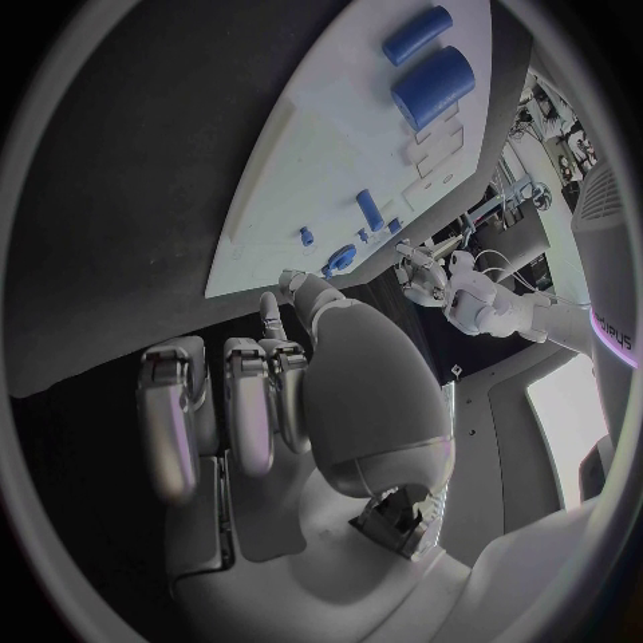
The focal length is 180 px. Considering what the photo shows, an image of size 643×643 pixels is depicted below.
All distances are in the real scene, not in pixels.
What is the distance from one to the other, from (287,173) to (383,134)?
9.8cm

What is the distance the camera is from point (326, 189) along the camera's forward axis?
0.480 feet

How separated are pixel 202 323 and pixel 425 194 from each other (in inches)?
17.24

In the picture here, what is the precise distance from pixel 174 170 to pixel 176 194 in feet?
0.057

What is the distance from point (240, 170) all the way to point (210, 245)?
0.243ft

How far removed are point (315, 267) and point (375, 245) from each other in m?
0.165

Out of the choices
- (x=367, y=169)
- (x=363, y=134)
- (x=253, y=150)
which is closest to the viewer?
(x=253, y=150)

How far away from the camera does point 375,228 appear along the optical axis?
0.570ft

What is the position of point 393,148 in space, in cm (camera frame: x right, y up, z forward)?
(7.9, 14.3, 14.4)

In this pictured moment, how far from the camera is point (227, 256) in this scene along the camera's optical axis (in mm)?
175

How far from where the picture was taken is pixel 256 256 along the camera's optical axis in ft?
0.681

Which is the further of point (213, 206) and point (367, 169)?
point (367, 169)

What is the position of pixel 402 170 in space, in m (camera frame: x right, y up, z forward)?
(0.109, 0.153, 0.185)

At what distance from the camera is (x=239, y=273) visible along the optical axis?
0.218 metres

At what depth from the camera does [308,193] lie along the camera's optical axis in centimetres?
14.1

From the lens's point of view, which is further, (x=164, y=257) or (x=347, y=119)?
(x=164, y=257)

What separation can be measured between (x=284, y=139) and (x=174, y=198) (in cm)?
8.5

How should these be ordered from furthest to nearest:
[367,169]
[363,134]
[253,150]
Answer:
1. [367,169]
2. [363,134]
3. [253,150]

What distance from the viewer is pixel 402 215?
298 millimetres

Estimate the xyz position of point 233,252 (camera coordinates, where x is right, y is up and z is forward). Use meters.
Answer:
(-0.089, 0.059, 0.176)

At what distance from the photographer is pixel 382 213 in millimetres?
256

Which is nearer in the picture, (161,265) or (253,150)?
(253,150)

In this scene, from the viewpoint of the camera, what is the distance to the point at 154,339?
224 mm
